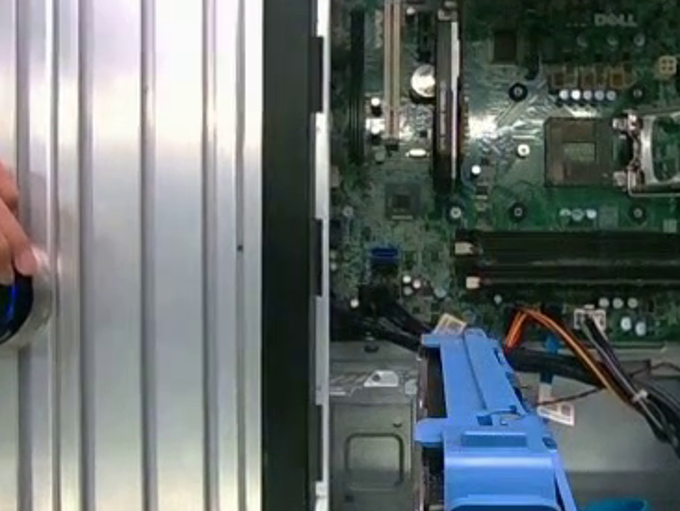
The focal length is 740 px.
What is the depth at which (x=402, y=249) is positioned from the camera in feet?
1.50

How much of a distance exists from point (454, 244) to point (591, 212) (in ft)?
0.28

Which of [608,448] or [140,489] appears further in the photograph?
[140,489]

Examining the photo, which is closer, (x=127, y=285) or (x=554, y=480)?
(x=554, y=480)

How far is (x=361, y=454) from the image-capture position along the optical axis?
1.515 feet

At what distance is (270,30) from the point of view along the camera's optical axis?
315 millimetres

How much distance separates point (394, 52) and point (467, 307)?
161 millimetres

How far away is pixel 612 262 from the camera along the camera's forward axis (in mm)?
435

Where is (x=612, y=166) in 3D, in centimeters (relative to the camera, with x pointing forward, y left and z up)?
(44.8, -16.9, 5.6)

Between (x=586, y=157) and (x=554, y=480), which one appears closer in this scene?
(x=554, y=480)

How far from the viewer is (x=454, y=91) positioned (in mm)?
395

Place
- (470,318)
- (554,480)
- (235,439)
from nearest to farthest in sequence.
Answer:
(554,480)
(470,318)
(235,439)

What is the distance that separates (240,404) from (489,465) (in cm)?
38.5

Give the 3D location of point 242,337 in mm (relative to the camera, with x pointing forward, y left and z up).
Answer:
(483, 62, -53)

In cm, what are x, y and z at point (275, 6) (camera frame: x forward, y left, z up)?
(31.6, 2.5, 10.1)

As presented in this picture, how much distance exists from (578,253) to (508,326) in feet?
0.20

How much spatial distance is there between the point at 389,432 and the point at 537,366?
117 mm

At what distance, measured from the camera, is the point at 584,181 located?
447 millimetres

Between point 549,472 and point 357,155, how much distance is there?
14.58 inches

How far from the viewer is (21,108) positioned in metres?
0.52

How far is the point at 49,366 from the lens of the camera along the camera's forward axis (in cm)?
49.4

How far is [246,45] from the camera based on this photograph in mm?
502

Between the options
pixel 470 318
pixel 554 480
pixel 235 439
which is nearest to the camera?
pixel 554 480
